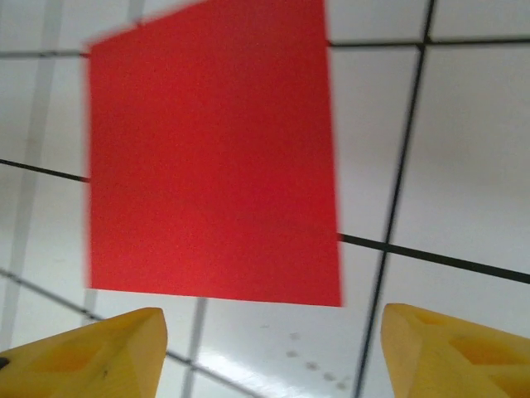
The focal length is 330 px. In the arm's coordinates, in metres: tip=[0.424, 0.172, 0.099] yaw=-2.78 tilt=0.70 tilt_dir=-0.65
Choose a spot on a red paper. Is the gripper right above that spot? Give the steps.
Red paper: pixel (212, 184)
Where the gripper would land: (337, 285)
Offset right in the picture ≈ -0.074 m
Offset up in the picture ≈ 0.059 m
Picture right, in the arm's axes = (cos(yaw), sin(yaw)) = (cos(-2.78), sin(-2.78)) = (-0.935, -0.354)
Picture up, in the arm's axes = (-sin(yaw), cos(yaw)) = (0.354, -0.935)
Move = offset right × picture right + offset up × picture up = -0.074 × (-0.935, -0.354) + 0.059 × (0.354, -0.935) = (0.090, -0.029) m
Goal = tip + move = (0.424, 0.172) + (0.090, -0.029) = (0.514, 0.143) m
Distance to move = √(0.090² + (-0.029)²) = 0.095 m
Lined up (within 0.02 m)? 0.095 ≥ 0.02, so no
